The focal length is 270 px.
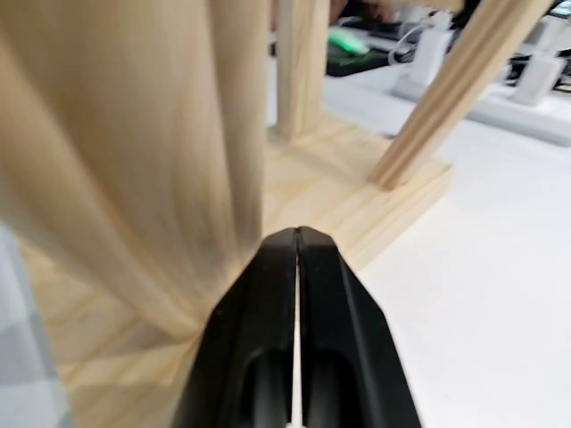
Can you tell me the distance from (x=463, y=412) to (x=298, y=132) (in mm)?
220

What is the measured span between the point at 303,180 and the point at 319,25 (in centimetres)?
11.6

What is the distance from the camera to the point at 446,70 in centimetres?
15.2

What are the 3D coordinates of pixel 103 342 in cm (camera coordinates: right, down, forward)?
(-7.6, 4.7, 11.0)

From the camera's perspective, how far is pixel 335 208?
0.585 feet

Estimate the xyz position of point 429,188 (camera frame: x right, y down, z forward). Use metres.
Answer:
(0.104, -0.029, 0.201)

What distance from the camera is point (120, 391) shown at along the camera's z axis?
99mm

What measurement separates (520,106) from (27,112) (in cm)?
44.3

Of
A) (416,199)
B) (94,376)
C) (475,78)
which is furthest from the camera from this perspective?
(416,199)

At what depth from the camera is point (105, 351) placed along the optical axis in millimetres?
108

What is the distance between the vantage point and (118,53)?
0.176 ft

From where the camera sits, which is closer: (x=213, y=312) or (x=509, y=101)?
(x=213, y=312)

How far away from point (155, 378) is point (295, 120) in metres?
0.211

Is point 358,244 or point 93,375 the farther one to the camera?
point 358,244

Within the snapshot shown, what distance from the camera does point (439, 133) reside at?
0.171 m

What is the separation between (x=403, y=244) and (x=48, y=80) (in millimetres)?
181

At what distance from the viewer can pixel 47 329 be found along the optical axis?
11.3cm

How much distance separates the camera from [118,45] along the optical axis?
53 millimetres

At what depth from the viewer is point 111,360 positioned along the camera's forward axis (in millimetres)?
106

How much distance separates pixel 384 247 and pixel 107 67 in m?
0.164

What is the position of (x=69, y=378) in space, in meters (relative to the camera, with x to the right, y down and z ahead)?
(-0.083, 0.057, 0.101)

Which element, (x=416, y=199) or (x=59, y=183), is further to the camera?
(x=416, y=199)

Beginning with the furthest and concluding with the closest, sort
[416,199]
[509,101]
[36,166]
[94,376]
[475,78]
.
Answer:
[509,101] > [416,199] > [475,78] > [94,376] > [36,166]
